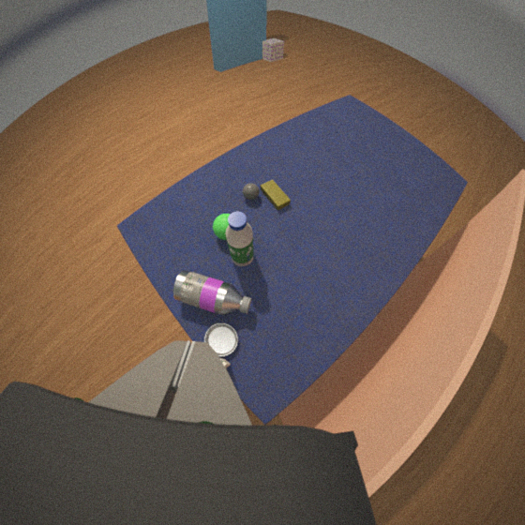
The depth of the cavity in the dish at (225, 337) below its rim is 1 centimeter.
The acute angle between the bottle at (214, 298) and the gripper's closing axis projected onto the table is 16°.
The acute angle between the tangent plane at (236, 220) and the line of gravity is 89°.
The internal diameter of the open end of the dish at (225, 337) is 6 centimeters.
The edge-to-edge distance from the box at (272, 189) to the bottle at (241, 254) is 12 centimeters.
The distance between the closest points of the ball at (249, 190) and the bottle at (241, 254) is 12 centimeters.
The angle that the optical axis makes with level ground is 67°.
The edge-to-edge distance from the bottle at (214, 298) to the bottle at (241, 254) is 5 centimeters.
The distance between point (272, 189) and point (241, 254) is 20 centimeters.
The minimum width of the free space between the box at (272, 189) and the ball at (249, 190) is 1 centimeter.
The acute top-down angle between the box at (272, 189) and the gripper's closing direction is 58°.
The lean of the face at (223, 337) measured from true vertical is 90°.
